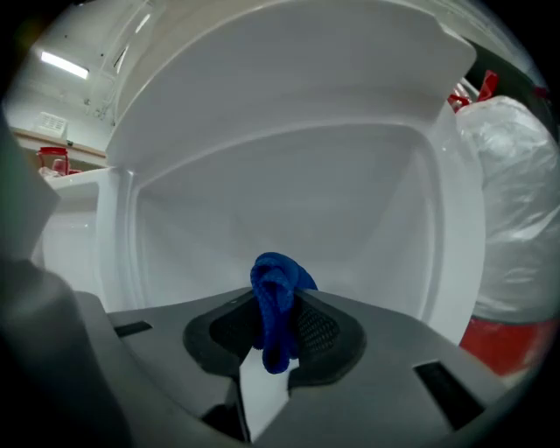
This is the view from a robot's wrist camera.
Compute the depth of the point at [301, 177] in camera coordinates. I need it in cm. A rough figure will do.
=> 20 cm
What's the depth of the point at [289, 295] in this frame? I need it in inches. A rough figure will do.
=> 3 in
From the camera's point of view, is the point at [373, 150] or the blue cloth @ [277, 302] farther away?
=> The point at [373, 150]
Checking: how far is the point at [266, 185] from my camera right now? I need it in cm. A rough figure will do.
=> 22 cm
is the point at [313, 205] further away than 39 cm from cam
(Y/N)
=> N
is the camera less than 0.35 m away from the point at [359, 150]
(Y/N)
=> Y
